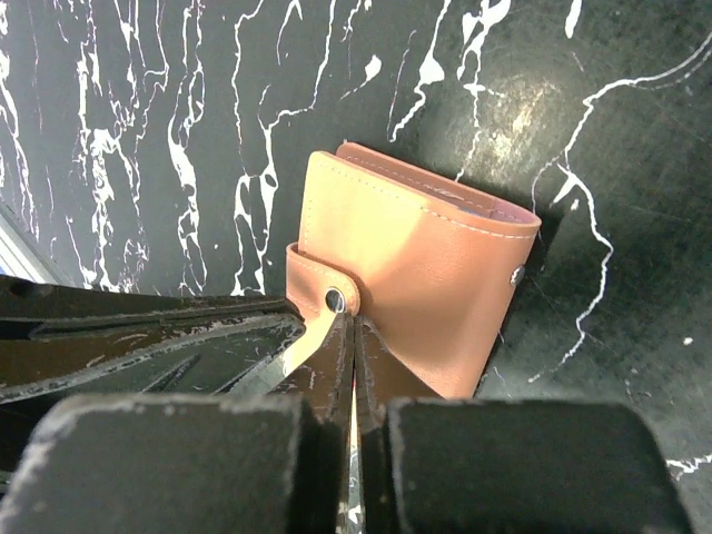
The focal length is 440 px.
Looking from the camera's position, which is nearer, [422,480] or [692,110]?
[422,480]

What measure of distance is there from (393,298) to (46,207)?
341mm

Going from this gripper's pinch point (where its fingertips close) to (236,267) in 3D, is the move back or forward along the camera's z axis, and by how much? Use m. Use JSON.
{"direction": "forward", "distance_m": 0.066}

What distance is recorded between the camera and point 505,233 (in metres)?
0.113

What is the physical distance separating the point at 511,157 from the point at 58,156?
12.48 inches

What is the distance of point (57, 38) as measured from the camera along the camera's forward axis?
0.841 feet

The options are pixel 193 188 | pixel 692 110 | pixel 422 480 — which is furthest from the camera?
pixel 193 188

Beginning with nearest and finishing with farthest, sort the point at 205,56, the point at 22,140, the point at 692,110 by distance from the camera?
the point at 692,110, the point at 205,56, the point at 22,140

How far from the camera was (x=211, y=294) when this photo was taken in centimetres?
23.6

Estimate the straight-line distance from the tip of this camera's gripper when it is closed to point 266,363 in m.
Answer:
0.036

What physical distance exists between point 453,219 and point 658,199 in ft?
0.161

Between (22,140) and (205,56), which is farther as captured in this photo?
(22,140)

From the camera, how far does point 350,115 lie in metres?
0.150

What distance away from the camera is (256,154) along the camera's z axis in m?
0.183

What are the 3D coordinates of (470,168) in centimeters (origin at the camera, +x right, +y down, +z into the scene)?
(3.3, -3.1, 13.0)

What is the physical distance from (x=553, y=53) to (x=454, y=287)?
65 millimetres

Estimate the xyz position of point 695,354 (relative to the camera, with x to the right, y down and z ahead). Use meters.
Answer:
(0.085, 0.021, 0.109)

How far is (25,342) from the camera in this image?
114 mm

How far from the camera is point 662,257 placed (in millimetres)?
107

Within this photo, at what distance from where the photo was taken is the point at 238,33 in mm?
170

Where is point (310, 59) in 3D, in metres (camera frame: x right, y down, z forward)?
(-0.017, -0.075, 0.153)

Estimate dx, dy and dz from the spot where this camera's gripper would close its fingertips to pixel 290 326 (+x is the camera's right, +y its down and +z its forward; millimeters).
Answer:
(-22, 0, 1)

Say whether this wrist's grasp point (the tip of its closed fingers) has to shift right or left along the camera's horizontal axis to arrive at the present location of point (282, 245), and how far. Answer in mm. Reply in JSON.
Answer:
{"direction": "left", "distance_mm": 32}

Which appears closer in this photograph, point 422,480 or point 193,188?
point 422,480

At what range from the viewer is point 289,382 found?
0.091m

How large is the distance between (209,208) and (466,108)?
5.45 inches

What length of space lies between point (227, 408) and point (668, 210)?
112 mm
